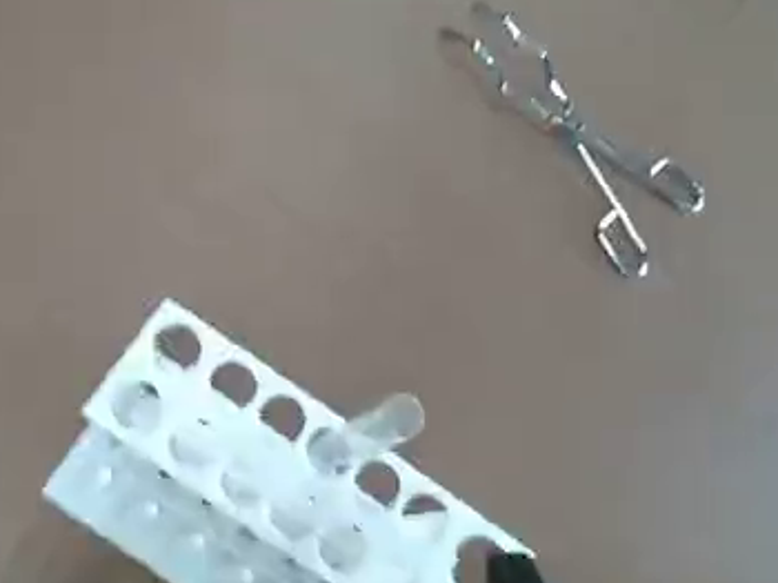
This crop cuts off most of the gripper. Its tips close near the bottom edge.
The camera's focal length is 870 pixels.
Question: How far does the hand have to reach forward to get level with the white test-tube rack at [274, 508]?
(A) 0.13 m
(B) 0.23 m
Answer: B

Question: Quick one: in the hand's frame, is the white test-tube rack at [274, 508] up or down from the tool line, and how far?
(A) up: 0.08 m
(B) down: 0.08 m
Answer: B

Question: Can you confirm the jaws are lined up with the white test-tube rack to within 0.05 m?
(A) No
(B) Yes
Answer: A

